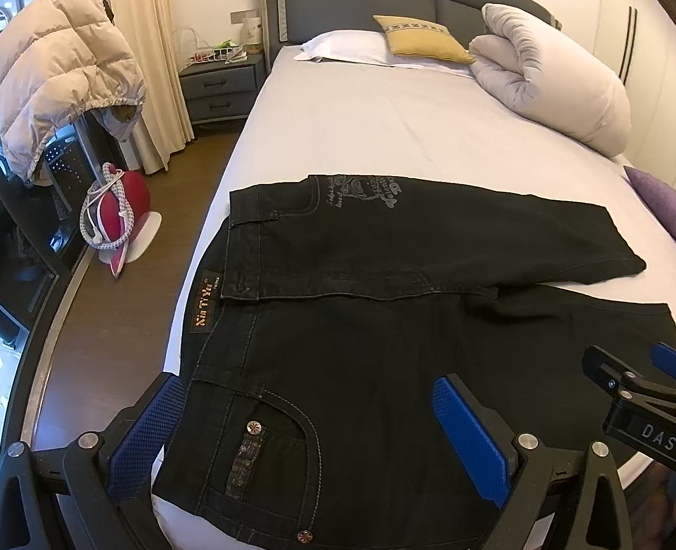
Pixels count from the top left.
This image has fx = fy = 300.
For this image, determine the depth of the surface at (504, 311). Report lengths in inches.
13.0 in
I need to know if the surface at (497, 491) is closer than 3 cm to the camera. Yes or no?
no
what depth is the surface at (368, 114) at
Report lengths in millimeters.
715 mm
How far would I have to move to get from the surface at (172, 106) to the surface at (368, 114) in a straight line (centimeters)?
131.3 cm
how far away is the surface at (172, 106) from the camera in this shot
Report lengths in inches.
53.7 in
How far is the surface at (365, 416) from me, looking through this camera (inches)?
9.7 in
